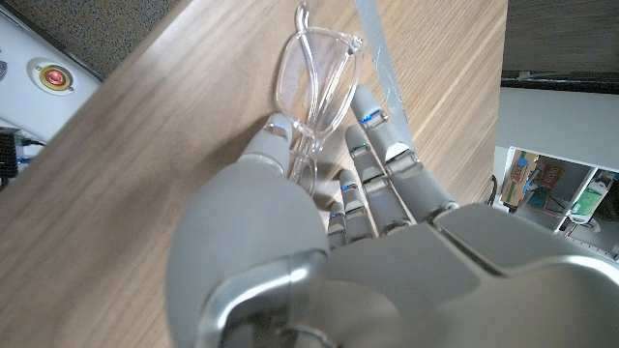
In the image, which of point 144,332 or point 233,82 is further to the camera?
point 144,332

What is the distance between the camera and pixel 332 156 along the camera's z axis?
0.192 meters

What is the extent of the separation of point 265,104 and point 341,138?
77 millimetres

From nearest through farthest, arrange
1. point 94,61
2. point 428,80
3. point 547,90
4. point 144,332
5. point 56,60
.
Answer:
point 144,332
point 428,80
point 56,60
point 94,61
point 547,90

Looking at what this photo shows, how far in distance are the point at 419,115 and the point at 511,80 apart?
1.862 metres

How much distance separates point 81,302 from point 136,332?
0.134 ft

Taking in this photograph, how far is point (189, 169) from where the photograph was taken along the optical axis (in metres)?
0.128

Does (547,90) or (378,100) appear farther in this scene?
(547,90)

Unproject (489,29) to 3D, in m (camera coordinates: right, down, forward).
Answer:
(0.227, -0.181, 0.271)

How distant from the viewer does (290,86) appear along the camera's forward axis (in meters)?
0.146

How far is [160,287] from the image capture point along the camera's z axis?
0.469 ft

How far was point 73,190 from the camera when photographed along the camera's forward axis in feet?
0.335

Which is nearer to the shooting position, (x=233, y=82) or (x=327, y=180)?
(x=233, y=82)

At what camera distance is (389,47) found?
0.185 m

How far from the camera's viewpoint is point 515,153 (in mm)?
1389

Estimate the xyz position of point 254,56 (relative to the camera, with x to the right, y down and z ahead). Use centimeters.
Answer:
(-3.3, -7.0, 12.7)

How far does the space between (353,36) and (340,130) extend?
0.064m

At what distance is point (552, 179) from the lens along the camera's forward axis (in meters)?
1.711

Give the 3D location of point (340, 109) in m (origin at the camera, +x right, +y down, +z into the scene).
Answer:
(0.023, -0.053, 0.164)

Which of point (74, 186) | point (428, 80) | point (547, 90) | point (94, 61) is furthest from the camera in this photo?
point (547, 90)

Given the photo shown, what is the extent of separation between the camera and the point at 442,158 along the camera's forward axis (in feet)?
1.065

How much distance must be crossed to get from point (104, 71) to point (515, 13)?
6.400 feet
